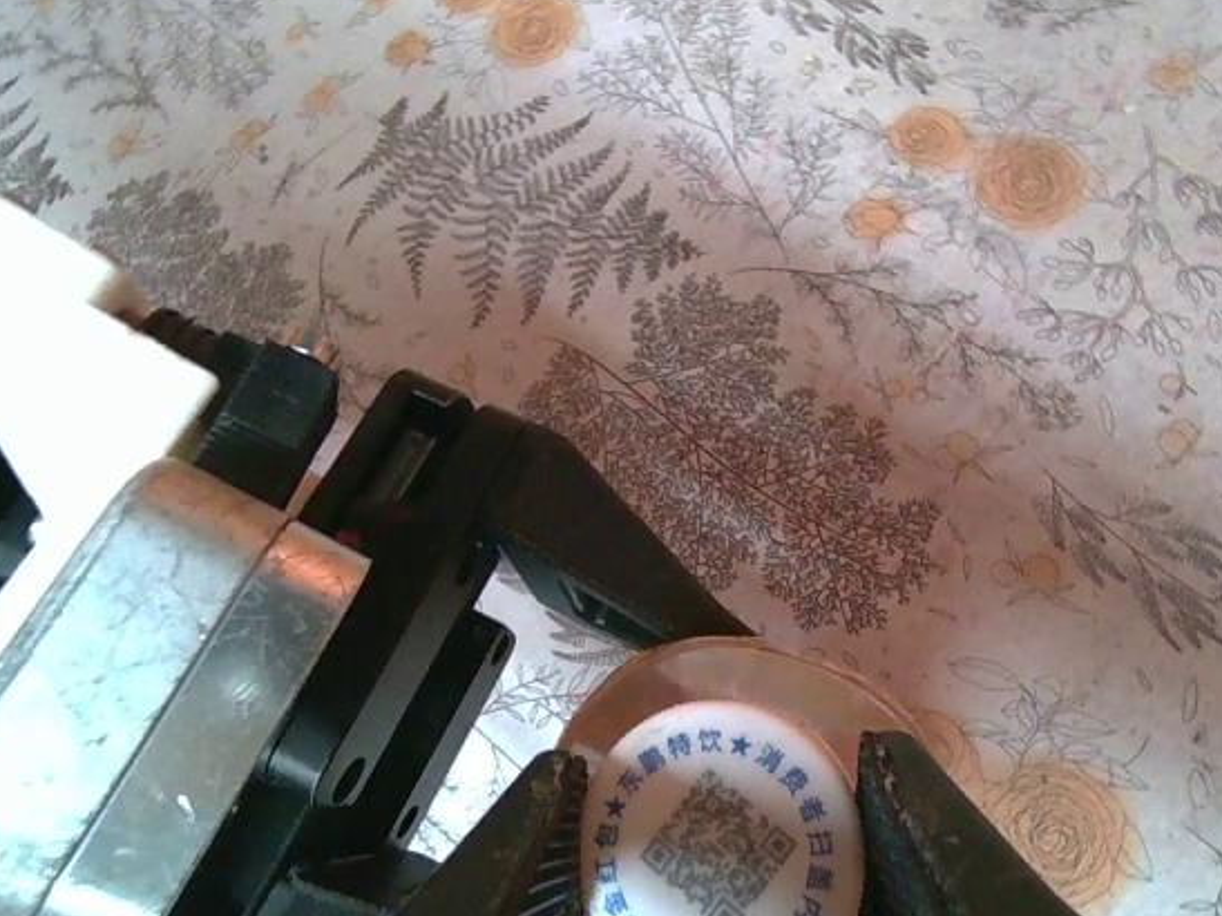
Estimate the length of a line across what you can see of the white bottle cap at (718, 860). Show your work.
Real size ≈ 2.7 cm
Opposite edges: (584, 860), (861, 860)
Size in the image = 861 - 584 = 277 px
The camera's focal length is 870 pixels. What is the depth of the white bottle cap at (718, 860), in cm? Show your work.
Depth = focal length × real size / size in the image = 870 × 2.7 / 277 = 8.5 cm
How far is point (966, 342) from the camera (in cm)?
29.6
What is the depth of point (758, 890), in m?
0.084
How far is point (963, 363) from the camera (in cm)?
29.5
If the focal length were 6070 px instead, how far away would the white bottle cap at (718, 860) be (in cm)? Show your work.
Depth = focal length × real size / size in the image = 6070 × 2.7 / 277 = 59.2 cm
